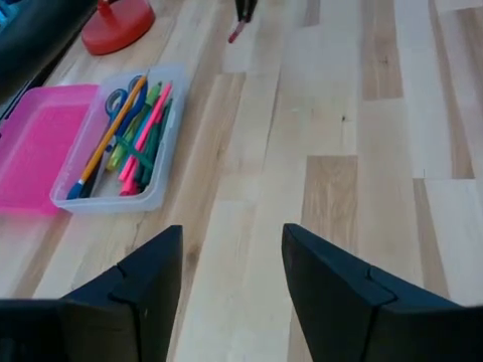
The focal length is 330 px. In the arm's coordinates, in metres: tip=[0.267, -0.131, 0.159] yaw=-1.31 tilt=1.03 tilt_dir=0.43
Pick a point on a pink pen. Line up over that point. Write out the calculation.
Pink pen: at (156, 114)
Spot straight below the gripper: (281, 345)
Error right in the picture ~ -0.117 m
Error up in the picture ~ 0.269 m
Picture right, in the arm's axes = (cos(yaw), sin(yaw)) = (cos(-1.31), sin(-1.31)) = (0.258, -0.966)
Picture up, in the arm's axes = (-sin(yaw), cos(yaw)) = (0.966, 0.258)
Move = error right * picture right + error up * picture up = -0.117 * (0.258, -0.966) + 0.269 * (0.966, 0.258) = (0.230, 0.182) m
Goal = tip + move = (0.267, -0.131) + (0.230, 0.182) = (0.497, 0.051) m
Distance to move = sqrt(0.230**2 + 0.182**2) = 0.293 m
Already lined up (within 0.02 m)? 0.293 >= 0.02, so no
